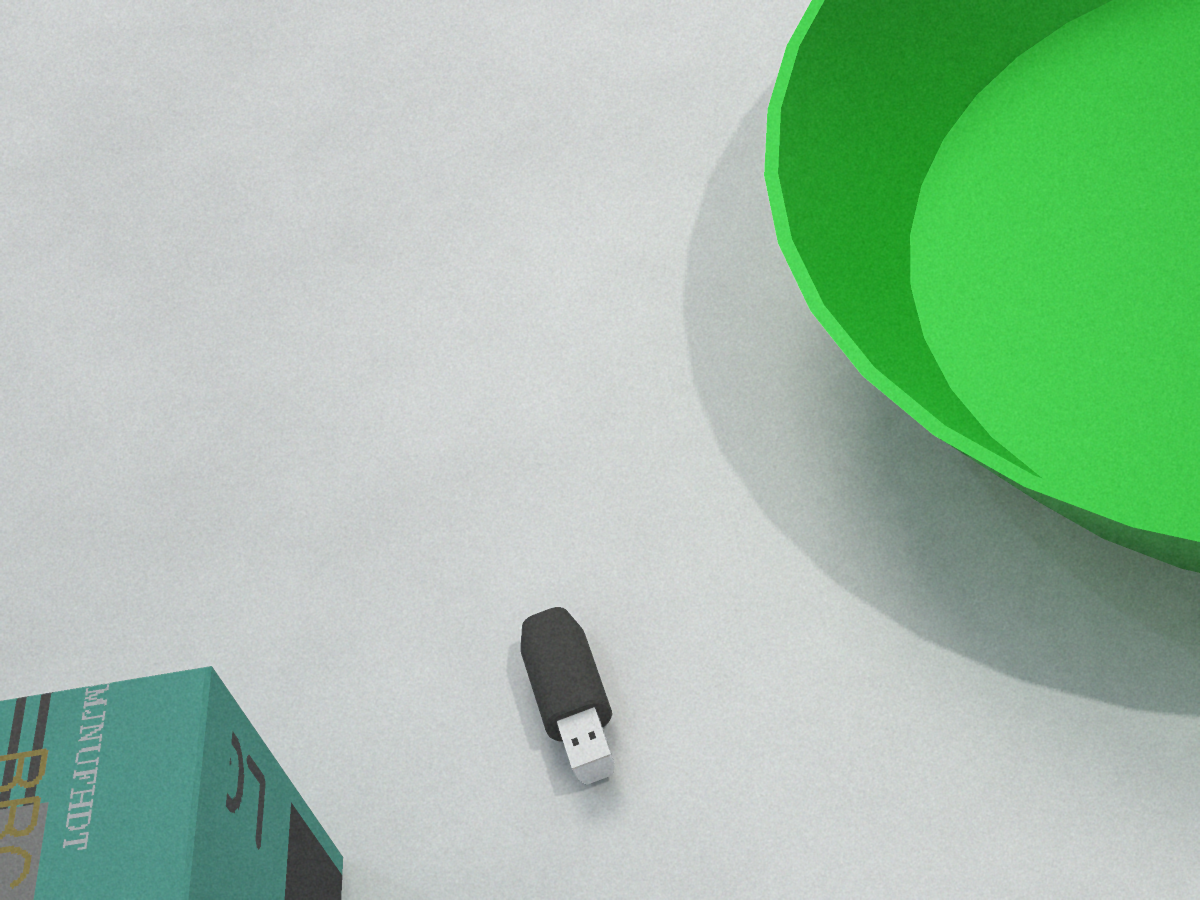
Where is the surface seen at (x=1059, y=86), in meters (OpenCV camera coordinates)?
(0.111, -0.088, 0.483)

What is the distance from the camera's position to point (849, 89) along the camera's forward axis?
0.460m

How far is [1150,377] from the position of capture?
42.3 centimetres

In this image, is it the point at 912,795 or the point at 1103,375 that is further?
the point at 1103,375

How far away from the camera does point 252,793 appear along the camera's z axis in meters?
0.353

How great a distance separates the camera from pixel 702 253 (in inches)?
18.93

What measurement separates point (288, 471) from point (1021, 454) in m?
0.168

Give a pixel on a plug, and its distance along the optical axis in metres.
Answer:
(568, 690), 0.398 metres

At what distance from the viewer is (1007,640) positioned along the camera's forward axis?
395 millimetres

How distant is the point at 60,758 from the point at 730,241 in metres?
0.215

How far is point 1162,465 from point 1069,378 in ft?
0.099

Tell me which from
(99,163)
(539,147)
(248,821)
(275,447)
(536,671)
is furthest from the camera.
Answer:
(99,163)

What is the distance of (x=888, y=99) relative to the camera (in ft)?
1.539

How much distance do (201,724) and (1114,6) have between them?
0.973 feet

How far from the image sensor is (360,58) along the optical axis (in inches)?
21.98

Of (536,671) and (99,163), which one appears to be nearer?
(536,671)

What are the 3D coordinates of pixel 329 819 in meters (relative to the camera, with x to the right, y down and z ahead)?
(-0.055, 0.075, 0.405)

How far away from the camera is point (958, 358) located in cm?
43.7
